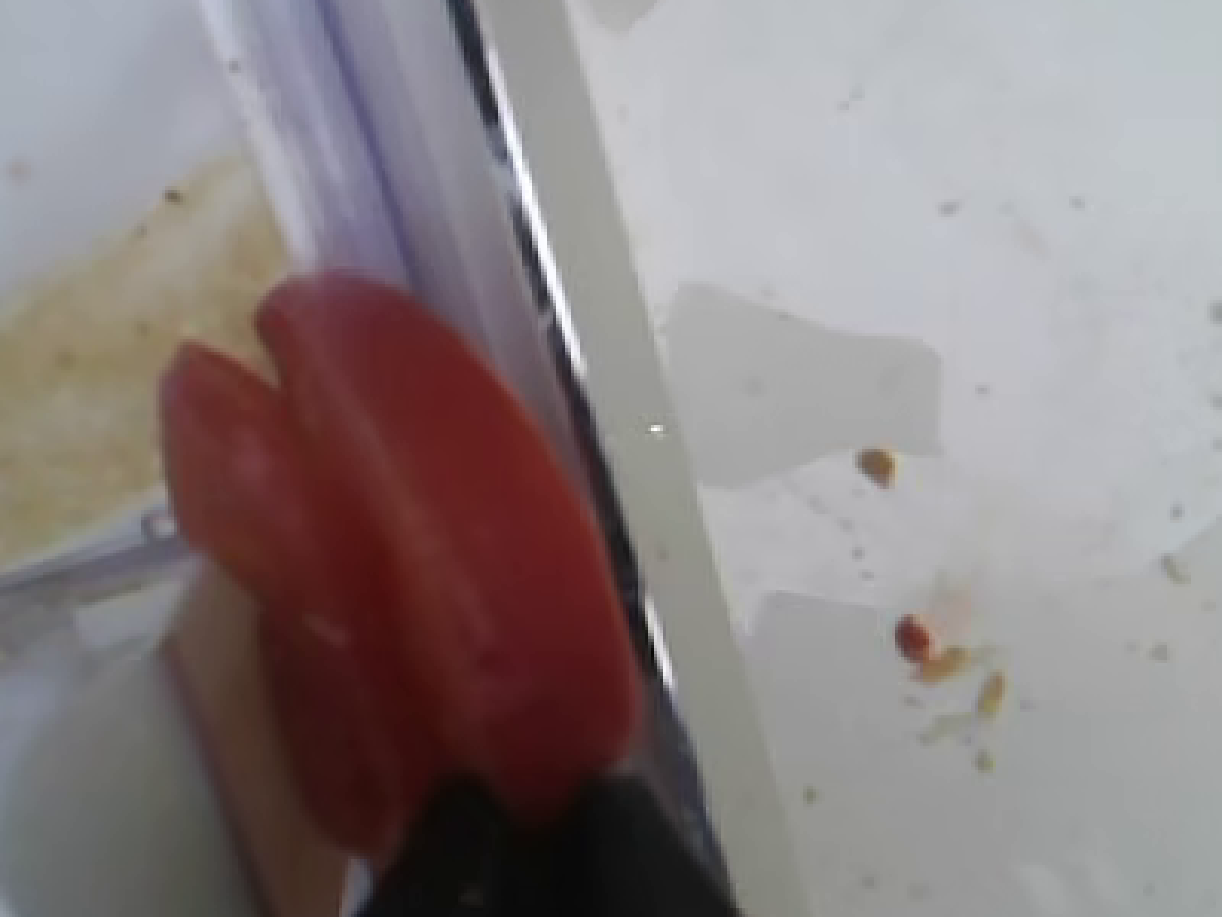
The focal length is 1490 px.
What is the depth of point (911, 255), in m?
0.151
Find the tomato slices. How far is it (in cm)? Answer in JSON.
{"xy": [395, 570], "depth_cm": 11.9}
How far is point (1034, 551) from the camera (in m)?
0.162
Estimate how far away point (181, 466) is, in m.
0.128
